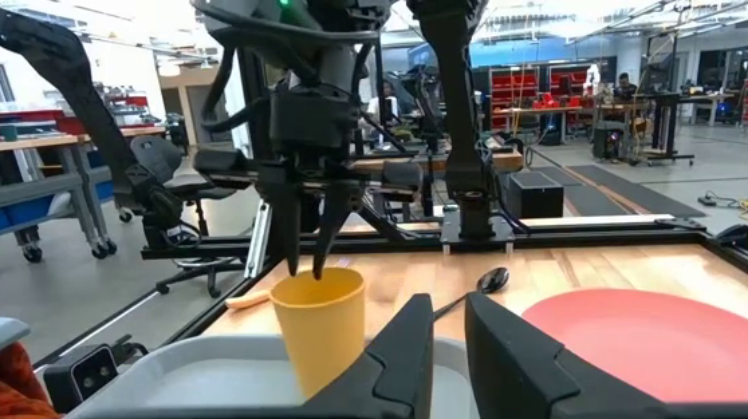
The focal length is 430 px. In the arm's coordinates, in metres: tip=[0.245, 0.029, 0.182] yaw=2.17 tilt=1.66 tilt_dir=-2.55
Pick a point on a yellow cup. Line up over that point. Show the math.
Yellow cup: at (322, 325)
Spot straight below the gripper: below the picture
Offset right in the picture ≈ -0.091 m
Offset up in the picture ≈ 0.217 m
Picture right, in the arm's axes = (cos(yaw), sin(yaw)) = (cos(2.17), sin(2.17)) = (-0.564, 0.826)
Picture up, in the arm's axes = (-sin(yaw), cos(yaw)) = (-0.826, -0.564)
Move = offset right · picture right + offset up · picture up = -0.091 · (-0.564, 0.826) + 0.217 · (-0.826, -0.564) = (-0.128, -0.198) m
Goal = tip + move = (0.245, 0.029) + (-0.128, -0.198) = (0.117, -0.169) m
Length of the move = √((-0.128)² + (-0.198)²) = 0.236 m
Lined up before the move (within 0.02 m)? 0.236 ≥ 0.02, so no
